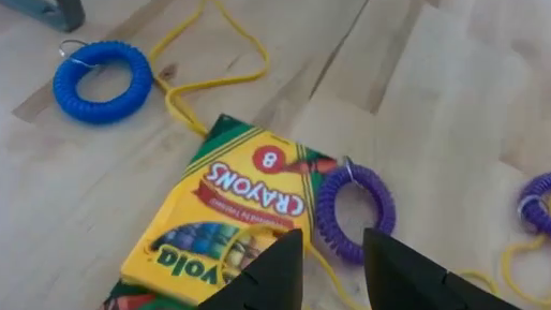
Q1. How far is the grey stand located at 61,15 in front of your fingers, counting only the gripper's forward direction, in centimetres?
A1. 12.5 cm.

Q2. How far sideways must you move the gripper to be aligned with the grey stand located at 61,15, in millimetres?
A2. Left by 152 mm.

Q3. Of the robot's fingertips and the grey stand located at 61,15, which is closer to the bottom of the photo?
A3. The robot's fingertips.

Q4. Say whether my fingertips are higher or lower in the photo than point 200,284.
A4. Higher.

